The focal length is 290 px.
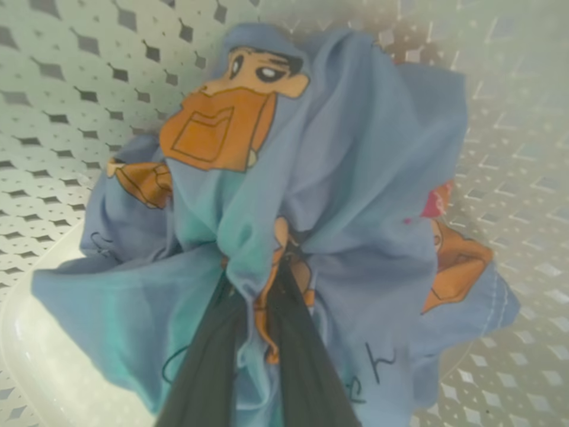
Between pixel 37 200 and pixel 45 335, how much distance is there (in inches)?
3.89

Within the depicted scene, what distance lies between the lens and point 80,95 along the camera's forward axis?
0.08 meters

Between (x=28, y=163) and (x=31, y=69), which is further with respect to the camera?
(x=28, y=163)

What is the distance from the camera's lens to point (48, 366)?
6.29 inches

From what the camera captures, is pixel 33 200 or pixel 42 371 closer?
pixel 33 200

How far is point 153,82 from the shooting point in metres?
0.09

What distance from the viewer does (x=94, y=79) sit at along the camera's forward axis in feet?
0.25

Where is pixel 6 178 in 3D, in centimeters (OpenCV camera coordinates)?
(-9.3, -1.2, 8.8)

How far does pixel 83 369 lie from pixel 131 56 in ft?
0.58

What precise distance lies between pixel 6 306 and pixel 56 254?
0.141 ft

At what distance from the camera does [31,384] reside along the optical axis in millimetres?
157

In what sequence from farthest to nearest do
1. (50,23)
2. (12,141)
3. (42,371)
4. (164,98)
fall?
(42,371)
(164,98)
(12,141)
(50,23)

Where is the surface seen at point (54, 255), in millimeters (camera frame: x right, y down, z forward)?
(-123, 23, 145)

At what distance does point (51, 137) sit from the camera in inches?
3.35

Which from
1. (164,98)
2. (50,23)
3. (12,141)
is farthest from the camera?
(164,98)

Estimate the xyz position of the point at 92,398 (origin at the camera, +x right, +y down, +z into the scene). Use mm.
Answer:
(-114, 110, 164)

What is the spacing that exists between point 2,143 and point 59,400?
16.6cm

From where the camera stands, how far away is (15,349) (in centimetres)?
15.4

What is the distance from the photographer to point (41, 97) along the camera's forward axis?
71mm

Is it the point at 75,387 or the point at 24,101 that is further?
the point at 75,387

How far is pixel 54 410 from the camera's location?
0.527ft
